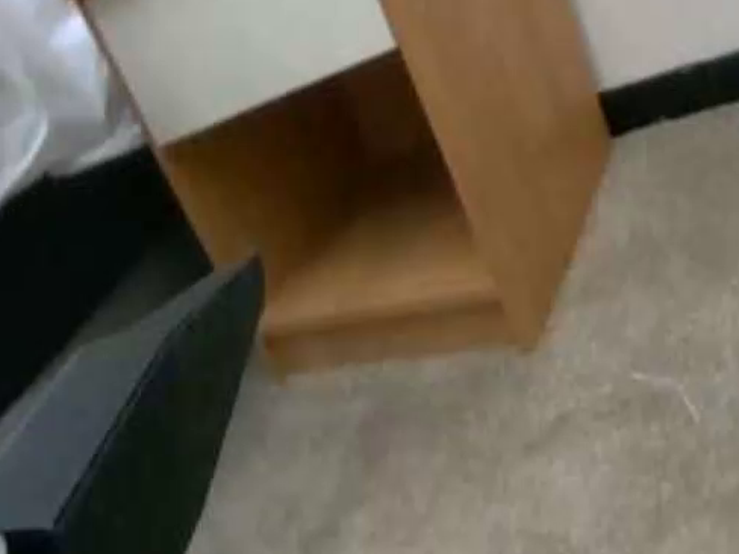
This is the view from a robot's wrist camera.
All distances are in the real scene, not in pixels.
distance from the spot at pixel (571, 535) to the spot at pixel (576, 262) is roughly 287 mm
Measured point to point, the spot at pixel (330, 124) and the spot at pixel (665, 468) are 659 mm apart.
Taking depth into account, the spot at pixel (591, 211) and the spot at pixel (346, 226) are 340 mm apart.
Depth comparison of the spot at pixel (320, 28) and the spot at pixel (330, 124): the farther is the spot at pixel (330, 124).
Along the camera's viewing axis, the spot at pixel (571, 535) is 577 mm out.
